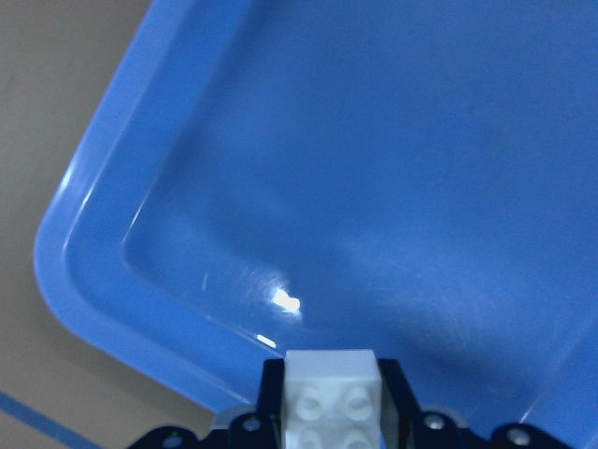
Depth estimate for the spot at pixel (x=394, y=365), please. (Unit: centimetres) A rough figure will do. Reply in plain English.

In camera coordinates, the spot at pixel (x=394, y=365) has a depth of 15 cm.

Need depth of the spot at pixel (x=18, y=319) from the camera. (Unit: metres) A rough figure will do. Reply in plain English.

From the viewpoint of this photo, the spot at pixel (x=18, y=319) is 0.22 m away.

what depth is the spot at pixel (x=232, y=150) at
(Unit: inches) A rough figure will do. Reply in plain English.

Measured from the camera, the spot at pixel (x=232, y=150) is 8 in away.

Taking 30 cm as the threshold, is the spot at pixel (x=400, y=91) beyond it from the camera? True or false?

False

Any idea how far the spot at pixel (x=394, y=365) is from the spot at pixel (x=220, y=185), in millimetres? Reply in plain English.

The segment joining the spot at pixel (x=394, y=365) and the spot at pixel (x=220, y=185) has a length of 110 mm.

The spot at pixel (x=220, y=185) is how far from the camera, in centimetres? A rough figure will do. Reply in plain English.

Looking through the camera, the spot at pixel (x=220, y=185) is about 20 cm away.

